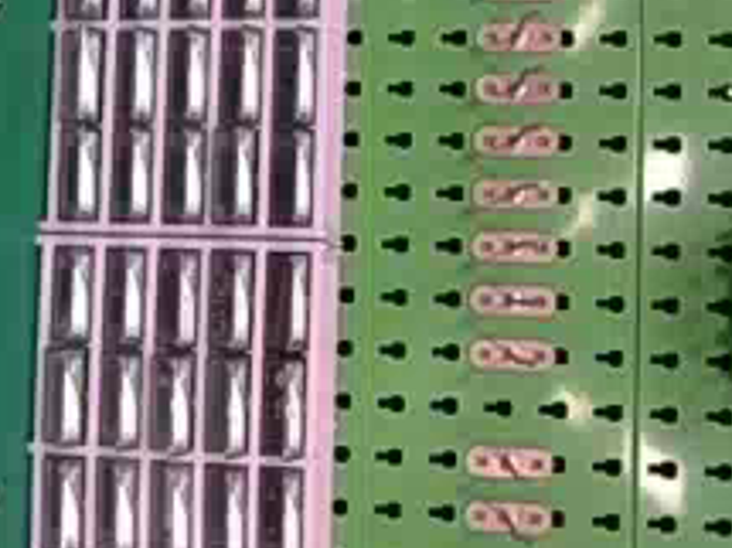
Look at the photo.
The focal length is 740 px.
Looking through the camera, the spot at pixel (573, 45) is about 69.2 centimeters away.
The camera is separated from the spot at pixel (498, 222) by 69.2 centimeters.
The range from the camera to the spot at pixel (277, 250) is 54.8 centimeters.
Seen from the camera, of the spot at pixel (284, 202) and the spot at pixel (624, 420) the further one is the spot at pixel (624, 420).
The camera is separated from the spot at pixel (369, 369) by 69.7 centimeters.
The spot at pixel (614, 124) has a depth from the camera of 68.8 centimeters.
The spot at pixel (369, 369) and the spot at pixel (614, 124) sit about 32.3 centimeters from each other.
